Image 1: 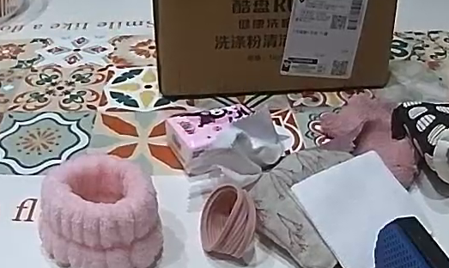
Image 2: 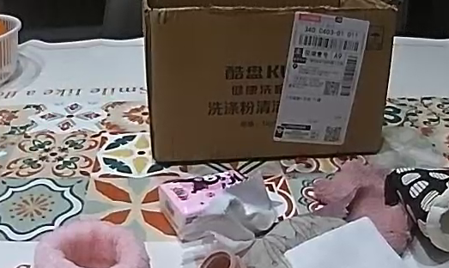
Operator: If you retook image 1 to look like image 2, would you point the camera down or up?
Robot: up
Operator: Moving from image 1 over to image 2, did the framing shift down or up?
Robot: up
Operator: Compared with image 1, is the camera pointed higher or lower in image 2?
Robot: higher
